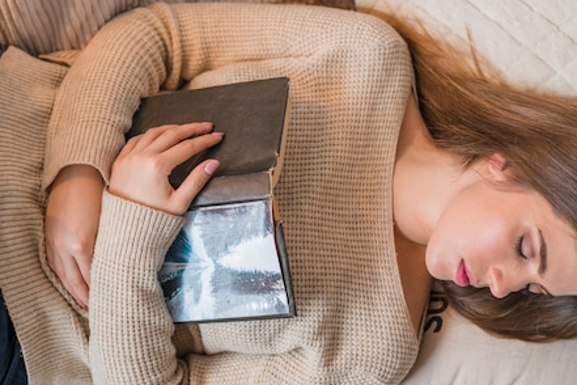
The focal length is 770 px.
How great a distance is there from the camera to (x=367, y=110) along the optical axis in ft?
3.88

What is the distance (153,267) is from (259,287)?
0.15 m

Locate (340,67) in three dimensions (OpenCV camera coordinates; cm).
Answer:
(8, -19, 119)

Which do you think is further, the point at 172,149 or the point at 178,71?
the point at 178,71

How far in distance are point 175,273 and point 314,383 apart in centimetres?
26

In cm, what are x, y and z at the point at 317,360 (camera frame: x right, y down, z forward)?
(4, 25, 111)

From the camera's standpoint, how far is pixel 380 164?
119cm

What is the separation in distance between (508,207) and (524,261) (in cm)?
8

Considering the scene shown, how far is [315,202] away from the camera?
1.15 m

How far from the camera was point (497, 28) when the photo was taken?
1225 mm

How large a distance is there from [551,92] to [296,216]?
45 cm

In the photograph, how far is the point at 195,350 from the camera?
1220mm

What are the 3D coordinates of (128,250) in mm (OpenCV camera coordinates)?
(-213, 78, 1027)

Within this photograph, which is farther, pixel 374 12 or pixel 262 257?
pixel 374 12

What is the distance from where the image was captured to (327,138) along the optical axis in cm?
117

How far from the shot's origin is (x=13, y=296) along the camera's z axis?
1.09m

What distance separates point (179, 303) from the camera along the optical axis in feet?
3.52

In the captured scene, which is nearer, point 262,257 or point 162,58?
point 262,257

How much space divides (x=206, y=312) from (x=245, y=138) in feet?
0.81

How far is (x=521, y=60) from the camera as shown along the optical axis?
47.7 inches

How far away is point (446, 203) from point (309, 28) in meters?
0.35
